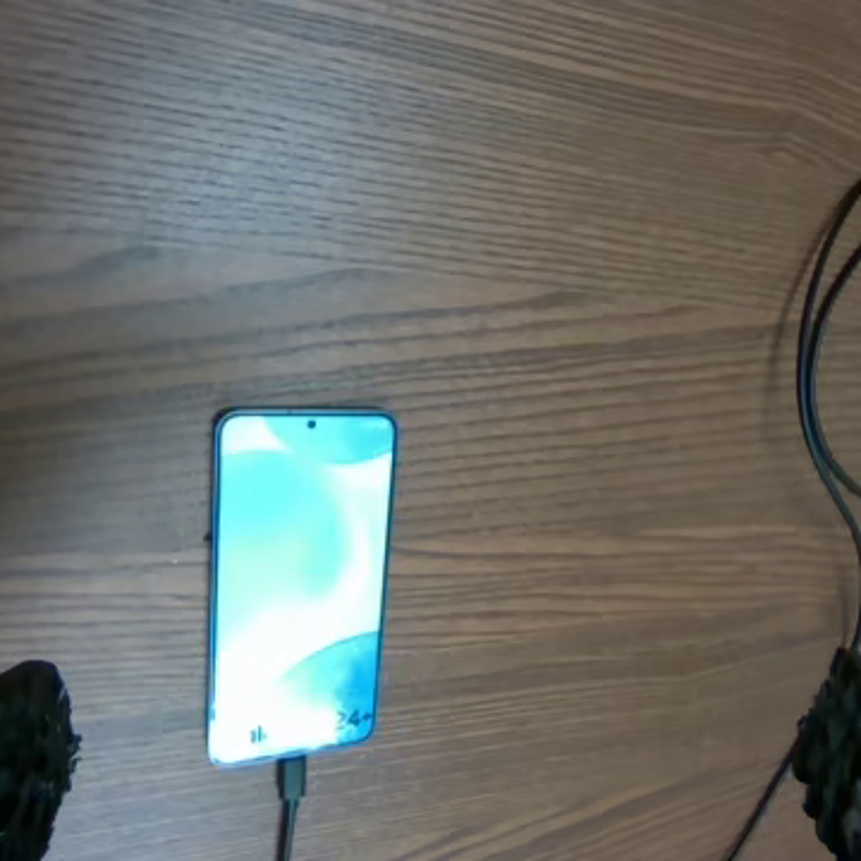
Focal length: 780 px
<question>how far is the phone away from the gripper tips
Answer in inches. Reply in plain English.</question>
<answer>Measured at the fingertips, my distance to the phone is 9.7 in.</answer>
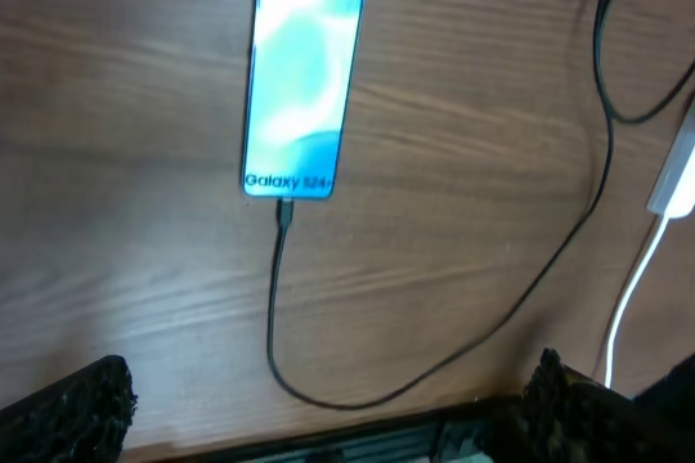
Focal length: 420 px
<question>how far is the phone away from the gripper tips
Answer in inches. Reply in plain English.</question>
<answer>Measured at the fingertips, my distance to the phone is 9.9 in.</answer>
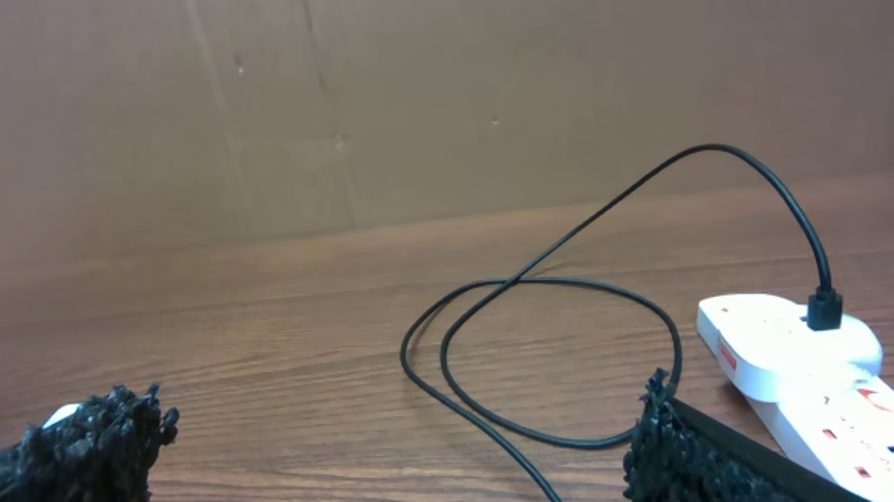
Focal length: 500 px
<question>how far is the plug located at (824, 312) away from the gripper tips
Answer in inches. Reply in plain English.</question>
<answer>Measured at the fingertips, my distance to the plug located at (824, 312) is 11.1 in.</answer>
